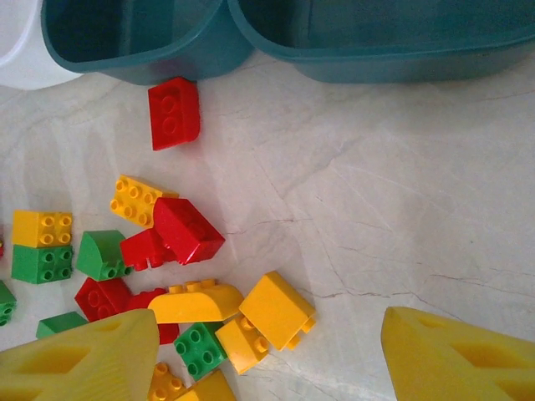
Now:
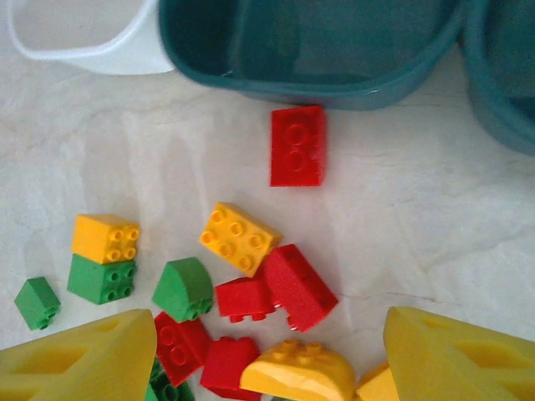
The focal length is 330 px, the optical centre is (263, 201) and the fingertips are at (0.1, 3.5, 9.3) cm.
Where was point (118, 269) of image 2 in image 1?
[53, 251]
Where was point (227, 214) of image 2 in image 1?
[128, 182]
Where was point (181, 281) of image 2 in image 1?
[96, 245]
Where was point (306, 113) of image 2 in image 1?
[172, 85]
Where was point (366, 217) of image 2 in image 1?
[236, 163]
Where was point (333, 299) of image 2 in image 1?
[221, 239]
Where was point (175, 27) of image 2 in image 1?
[61, 32]
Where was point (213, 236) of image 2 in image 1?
[118, 203]
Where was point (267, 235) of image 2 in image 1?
[158, 192]
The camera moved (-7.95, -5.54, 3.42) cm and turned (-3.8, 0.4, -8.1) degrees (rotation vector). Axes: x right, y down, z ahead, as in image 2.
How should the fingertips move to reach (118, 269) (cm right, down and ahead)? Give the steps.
In image 1: (53, 251)
Lens distortion: small
With the camera's turn undone = (53, 251) rotated by (3.8, -0.4, 8.1) degrees = (47, 199)
Parallax in x = 47 − 118 = -71 px
Pixels from centre = 47 − 263 = -216 px
Depth = (focal length × move right − pixels from centre × move ahead) / parallax = (330 × (-7.95) − (-216) × 3.42) / (-71) = (-2623.5 − (-738.72)) / (-71) = -1884.78 / (-71) = 26.5 cm
Right of the camera ≈ -11.8 cm
Down from the camera ≈ 5.5 cm
Offset = (right, down, depth) − fingertips = (-11.8, 5.5, 26.5) − (0.1, 3.5, 9.3) = (-11.9, 2.0, 17.2) cm
Between the fingers? no
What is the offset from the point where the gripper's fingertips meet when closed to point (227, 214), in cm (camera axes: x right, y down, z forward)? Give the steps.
In image 1: (128, 182)
Lens distortion: small
With the camera's turn undone = (128, 182) rotated by (3.8, -0.4, 8.1) degrees = (130, 141)
Parallax in x = 130 − 227 = -97 px
Pixels from centre = 130 − 263 = -133 px
Depth = (focal length × move right − pixels from centre × move ahead) / parallax = (330 × (-7.95) − (-133) × 3.42) / (-97) = (-2623.5 − (-454.86)) / (-97) = -2168.64 / (-97) = 22.4 cm
Right of the camera = (x − centre x) × depth / focal length = (227 − 263) × 22.4 / 330 = -2.4 cm
Down from the camera = (y − centre y) × depth / focal length = (214 − 201) × 22.4 / 330 = 0.9 cm
Offset = (right, down, depth) − fingertips = (-2.4, 0.9, 22.4) − (0.1, 3.5, 9.3) = (-2.5, -2.6, 13.1) cm
Between the fingers? no
